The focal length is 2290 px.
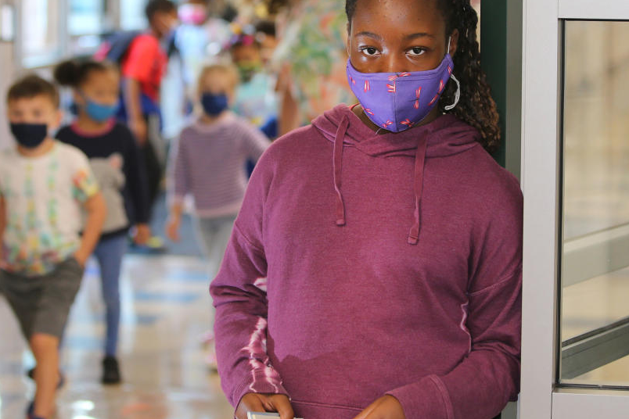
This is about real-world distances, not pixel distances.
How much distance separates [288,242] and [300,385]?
211 mm

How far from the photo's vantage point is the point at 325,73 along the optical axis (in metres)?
8.12

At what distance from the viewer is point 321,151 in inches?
135

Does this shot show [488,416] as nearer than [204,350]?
Yes

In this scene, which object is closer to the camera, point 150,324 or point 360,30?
point 360,30

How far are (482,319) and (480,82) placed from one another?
0.39 metres

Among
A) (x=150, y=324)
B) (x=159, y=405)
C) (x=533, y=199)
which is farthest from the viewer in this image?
(x=150, y=324)

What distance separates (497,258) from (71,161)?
4.69 metres

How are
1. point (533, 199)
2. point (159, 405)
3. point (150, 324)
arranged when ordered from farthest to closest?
point (150, 324)
point (159, 405)
point (533, 199)

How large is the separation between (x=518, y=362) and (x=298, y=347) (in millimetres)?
321

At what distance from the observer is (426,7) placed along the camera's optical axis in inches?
130

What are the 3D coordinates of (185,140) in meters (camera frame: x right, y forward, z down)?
(-0.54, 9.59, -0.29)

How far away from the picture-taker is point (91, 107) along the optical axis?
8.89 meters

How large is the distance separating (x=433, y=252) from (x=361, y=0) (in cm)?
40

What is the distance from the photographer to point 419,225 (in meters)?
3.25

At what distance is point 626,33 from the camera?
3.20m

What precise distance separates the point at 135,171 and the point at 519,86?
5.53 m

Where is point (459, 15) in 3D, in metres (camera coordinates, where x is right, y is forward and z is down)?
(0.22, 3.45, -0.29)

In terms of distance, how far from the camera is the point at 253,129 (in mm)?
9766

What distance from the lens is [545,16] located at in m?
3.04

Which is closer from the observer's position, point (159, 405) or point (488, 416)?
point (488, 416)

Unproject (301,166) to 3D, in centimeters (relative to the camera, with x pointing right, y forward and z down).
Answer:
(-2, 341, -6)

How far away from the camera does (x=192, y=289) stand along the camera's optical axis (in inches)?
467
